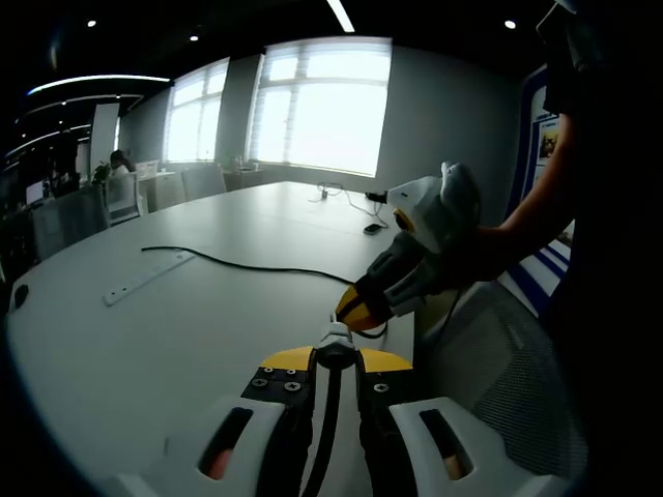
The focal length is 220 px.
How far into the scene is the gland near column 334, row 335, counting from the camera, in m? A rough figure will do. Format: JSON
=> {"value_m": 0.12}
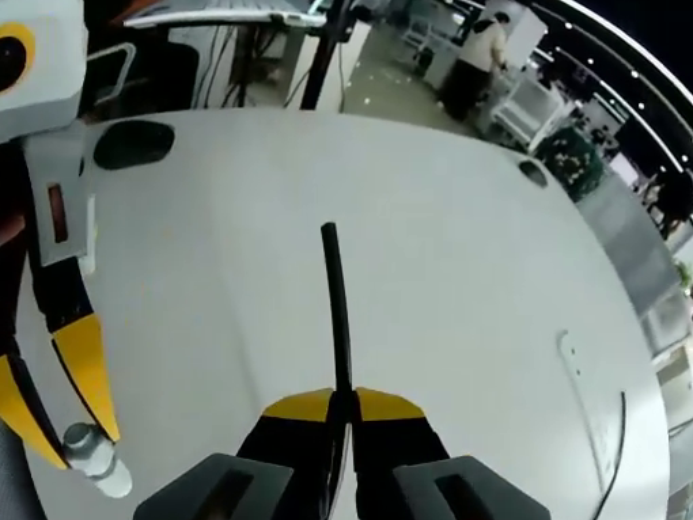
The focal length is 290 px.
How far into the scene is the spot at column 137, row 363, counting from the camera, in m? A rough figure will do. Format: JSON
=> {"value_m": 0.15}
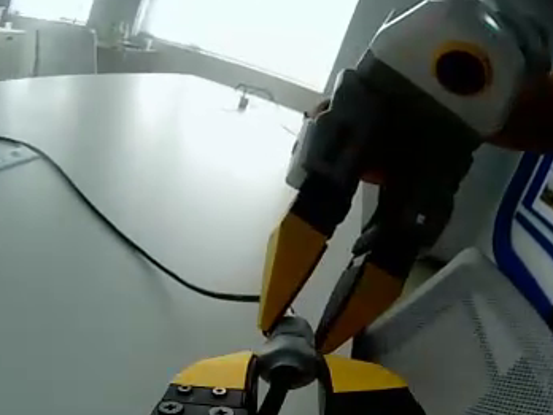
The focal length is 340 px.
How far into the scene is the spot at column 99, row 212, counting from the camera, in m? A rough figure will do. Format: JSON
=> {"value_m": 0.41}
